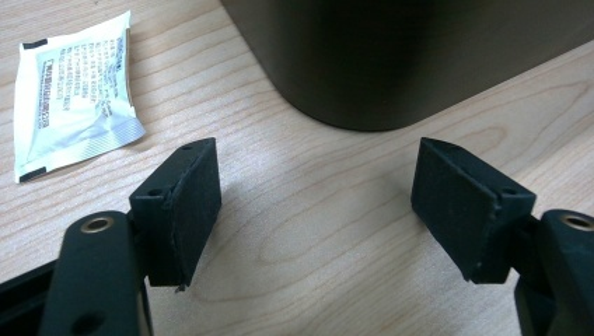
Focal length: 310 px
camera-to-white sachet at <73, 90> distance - 11.9 centimeters
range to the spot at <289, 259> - 9.6 centimeters
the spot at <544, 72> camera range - 13.0 centimeters
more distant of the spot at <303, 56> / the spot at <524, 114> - The spot at <524, 114>
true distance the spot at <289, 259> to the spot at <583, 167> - 11.3 centimeters
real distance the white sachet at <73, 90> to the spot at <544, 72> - 19.6 centimeters
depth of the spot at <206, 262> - 9.5 centimeters
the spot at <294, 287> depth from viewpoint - 9.2 centimeters
